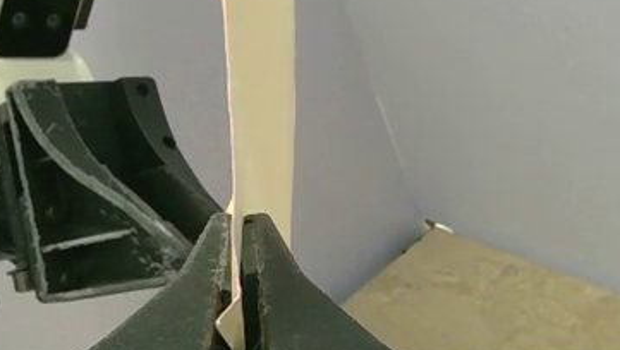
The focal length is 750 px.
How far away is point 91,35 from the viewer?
0.781 meters

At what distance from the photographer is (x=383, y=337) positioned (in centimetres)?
92.0

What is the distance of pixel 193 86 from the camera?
0.862 metres

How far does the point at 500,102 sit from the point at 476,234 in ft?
0.802

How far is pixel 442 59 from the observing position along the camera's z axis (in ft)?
2.840

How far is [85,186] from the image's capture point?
31.3 centimetres

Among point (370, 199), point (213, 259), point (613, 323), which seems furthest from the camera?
point (370, 199)

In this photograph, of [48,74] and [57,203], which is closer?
[57,203]

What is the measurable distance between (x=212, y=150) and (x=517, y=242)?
0.397 metres

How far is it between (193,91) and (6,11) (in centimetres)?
52.6

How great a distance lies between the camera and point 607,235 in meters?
0.818

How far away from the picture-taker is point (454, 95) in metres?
0.887

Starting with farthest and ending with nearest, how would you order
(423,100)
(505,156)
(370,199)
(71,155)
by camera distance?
(370,199) > (423,100) > (505,156) > (71,155)

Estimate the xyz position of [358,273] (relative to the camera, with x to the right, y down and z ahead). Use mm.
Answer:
(65, 138, 1064)

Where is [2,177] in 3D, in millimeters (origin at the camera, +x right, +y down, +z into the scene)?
(-144, 1, 337)

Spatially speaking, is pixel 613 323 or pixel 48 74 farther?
pixel 613 323

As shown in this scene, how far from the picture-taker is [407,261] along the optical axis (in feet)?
3.382

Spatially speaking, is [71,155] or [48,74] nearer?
[71,155]

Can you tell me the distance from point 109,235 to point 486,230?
751 mm

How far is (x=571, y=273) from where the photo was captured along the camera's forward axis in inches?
35.39

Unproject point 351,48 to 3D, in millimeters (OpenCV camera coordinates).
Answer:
(52, -165, 977)

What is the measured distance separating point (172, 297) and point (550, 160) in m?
0.763

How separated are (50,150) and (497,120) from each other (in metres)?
0.630
